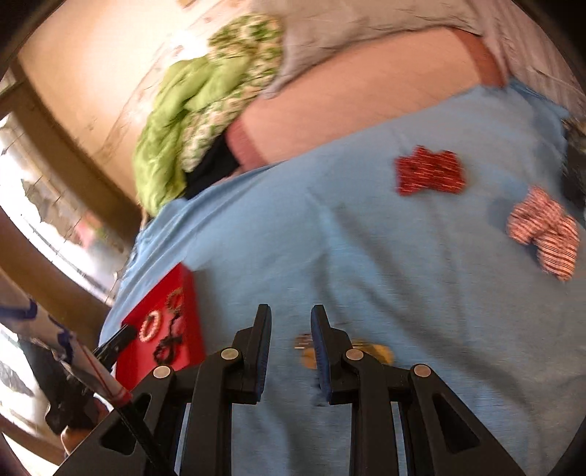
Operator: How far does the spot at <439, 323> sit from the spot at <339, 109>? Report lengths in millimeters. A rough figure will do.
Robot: 486 millimetres
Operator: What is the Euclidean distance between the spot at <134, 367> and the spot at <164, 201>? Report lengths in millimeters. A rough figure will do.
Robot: 576 millimetres
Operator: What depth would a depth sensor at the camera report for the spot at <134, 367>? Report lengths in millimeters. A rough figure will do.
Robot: 326 millimetres
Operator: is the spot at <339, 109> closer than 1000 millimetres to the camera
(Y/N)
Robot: Y
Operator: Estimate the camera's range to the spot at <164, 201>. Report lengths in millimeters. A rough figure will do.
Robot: 702 millimetres
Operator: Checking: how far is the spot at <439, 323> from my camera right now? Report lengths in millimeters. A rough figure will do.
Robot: 149 millimetres
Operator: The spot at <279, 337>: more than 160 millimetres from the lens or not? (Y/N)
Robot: Y
